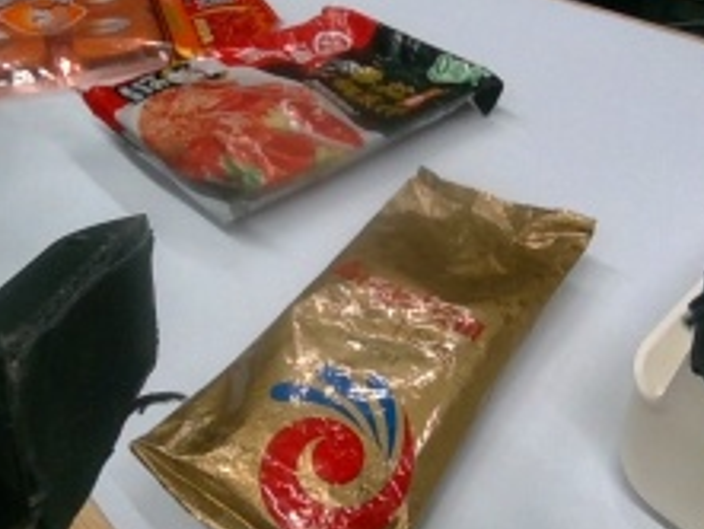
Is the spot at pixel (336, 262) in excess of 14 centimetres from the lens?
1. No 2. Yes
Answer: 2. Yes
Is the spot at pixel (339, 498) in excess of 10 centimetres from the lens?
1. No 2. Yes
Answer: 2. Yes
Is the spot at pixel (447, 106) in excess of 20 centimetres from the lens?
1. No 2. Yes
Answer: 2. Yes
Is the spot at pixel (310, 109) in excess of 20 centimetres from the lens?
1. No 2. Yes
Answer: 2. Yes
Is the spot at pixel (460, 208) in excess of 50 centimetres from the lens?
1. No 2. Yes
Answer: 1. No
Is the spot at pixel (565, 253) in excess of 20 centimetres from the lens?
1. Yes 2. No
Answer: 1. Yes
